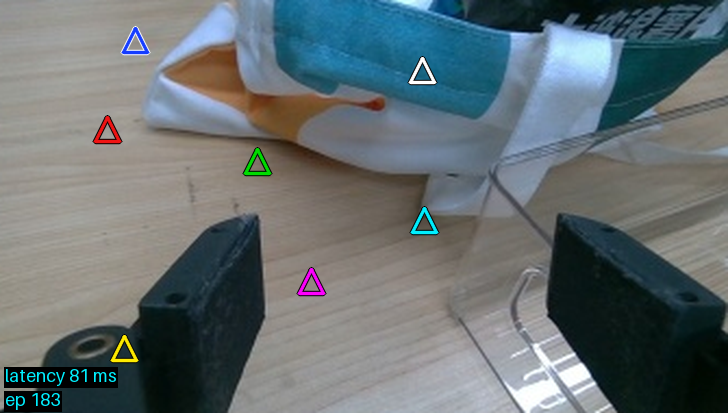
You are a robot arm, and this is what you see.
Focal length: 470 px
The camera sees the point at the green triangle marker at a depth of 28 centimetres.
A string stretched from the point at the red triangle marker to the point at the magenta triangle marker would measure 17 centimetres.
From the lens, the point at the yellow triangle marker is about 6 centimetres away.
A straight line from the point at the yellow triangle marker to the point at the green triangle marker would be 22 centimetres long.
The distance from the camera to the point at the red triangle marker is 29 centimetres.
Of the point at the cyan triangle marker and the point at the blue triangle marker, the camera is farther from the point at the blue triangle marker.
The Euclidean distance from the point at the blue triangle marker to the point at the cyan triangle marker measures 27 centimetres.
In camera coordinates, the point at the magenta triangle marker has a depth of 22 centimetres.
